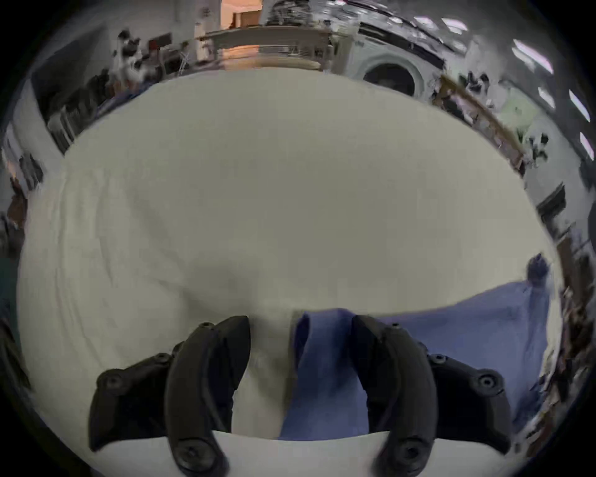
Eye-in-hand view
<question>Camera-to-surface at [212, 113] range?</question>
<answer>20.6 centimeters</answer>
<question>Camera-to-surface at [172, 127] range?</question>
<answer>18.8 centimeters</answer>
<question>Camera-to-surface at [378, 94] range?</question>
<answer>32.5 centimeters</answer>
<question>Camera-to-surface at [269, 88] range?</question>
<answer>25.3 centimeters</answer>
<question>Camera-to-surface at [217, 92] range?</question>
<answer>23.5 centimeters</answer>
<question>Camera-to-surface at [217, 119] range?</question>
<answer>20.1 centimeters</answer>
<question>What's the distance to the surface at [197, 122] from the camera position?</question>
<answer>19.5 centimeters</answer>
<question>how far apart the surface at [197, 122] and the surface at [172, 127]</question>
<answer>4.5 centimeters</answer>
